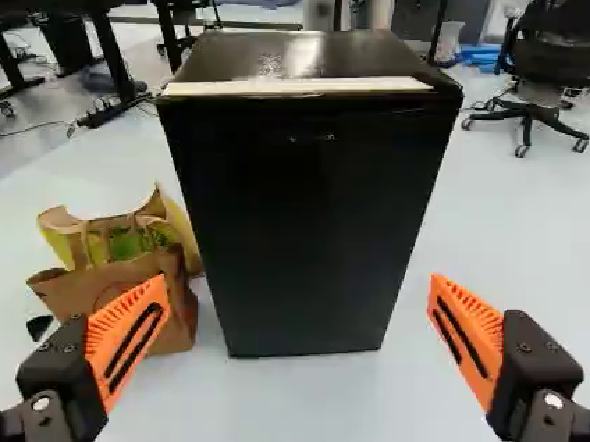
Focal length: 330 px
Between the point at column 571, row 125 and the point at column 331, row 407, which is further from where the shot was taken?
The point at column 571, row 125
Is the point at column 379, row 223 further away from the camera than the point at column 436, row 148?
Yes
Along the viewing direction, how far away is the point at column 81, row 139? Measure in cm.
194.1 cm
